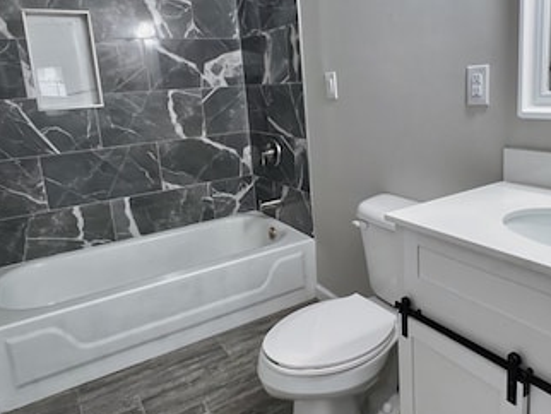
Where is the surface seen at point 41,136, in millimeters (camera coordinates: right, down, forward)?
(-1248, -403, 2499)

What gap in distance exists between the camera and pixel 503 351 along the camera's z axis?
32.7 inches

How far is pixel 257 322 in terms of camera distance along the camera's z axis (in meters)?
2.41

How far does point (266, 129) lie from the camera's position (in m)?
2.73

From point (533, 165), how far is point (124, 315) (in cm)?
179

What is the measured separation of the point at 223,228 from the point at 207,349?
37.3 inches

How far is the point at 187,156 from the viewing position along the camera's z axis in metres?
2.86

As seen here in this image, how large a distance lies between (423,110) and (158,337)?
159cm

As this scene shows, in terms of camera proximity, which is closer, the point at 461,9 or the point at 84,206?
the point at 461,9

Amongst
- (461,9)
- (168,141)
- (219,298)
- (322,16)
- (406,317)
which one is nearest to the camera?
(406,317)

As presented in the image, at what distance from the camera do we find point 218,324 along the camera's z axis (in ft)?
7.65

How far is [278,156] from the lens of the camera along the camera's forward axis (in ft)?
8.69

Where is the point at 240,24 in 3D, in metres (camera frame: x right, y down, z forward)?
(-0.21, -1.19, 2.77)

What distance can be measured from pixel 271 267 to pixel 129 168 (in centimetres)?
107

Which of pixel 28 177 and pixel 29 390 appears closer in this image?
pixel 29 390

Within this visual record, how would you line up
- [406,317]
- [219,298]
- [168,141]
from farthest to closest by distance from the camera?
1. [168,141]
2. [219,298]
3. [406,317]

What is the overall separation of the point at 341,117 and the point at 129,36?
1393mm

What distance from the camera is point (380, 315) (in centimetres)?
152

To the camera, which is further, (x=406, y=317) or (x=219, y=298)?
(x=219, y=298)

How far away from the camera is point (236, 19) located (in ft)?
9.12

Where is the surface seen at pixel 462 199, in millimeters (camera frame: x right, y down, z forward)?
(498, -23, 1106)

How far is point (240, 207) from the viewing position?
3090 mm

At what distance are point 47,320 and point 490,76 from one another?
195 cm
